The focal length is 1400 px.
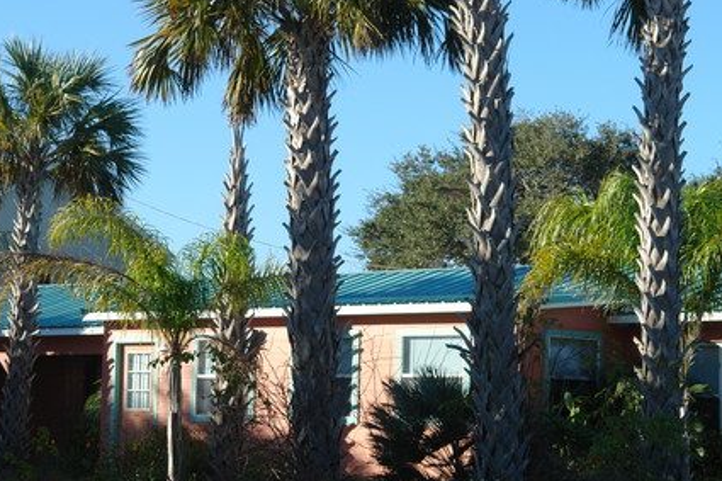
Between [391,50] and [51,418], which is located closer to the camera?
[391,50]

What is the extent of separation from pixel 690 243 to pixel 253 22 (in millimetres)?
7116

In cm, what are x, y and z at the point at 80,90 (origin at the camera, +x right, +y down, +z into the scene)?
(-514, -275, 2593)

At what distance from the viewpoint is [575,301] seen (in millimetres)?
21420

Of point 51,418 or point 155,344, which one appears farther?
point 51,418

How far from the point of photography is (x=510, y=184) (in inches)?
601

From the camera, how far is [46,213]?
47.9 metres

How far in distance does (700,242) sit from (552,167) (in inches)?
1044

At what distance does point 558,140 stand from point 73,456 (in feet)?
79.8

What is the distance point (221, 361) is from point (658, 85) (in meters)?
6.88

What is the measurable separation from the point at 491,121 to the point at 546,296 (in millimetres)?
5052

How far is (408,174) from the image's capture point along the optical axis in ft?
165

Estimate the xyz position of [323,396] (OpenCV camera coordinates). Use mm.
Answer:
(-456, 1917, 17334)

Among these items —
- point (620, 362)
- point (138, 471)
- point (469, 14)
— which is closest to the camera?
point (469, 14)

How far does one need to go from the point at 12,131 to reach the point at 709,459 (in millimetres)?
13289

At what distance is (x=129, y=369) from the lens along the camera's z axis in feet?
84.6

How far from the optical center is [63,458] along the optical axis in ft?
86.5

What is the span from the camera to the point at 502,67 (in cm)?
1551

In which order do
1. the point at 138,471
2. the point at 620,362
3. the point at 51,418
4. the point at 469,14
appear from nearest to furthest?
the point at 469,14 → the point at 620,362 → the point at 138,471 → the point at 51,418

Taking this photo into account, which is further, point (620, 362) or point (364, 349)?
point (364, 349)

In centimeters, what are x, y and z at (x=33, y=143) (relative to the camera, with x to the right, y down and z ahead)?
(-584, -173, 2526)

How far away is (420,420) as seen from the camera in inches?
673

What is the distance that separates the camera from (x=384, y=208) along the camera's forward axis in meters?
49.2
